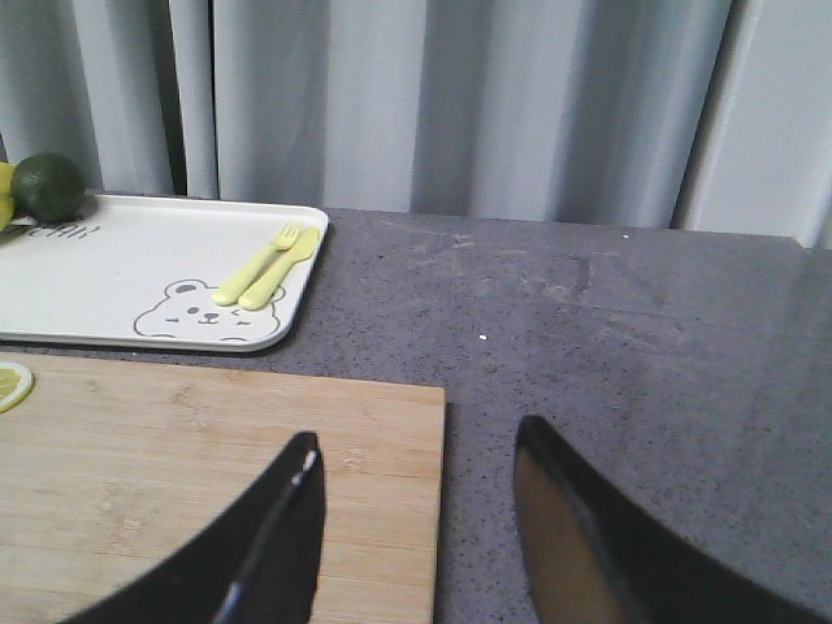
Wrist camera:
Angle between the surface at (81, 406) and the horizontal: 2°
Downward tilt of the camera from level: 32°
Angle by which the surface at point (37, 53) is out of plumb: 1°
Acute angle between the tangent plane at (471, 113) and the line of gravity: 0°
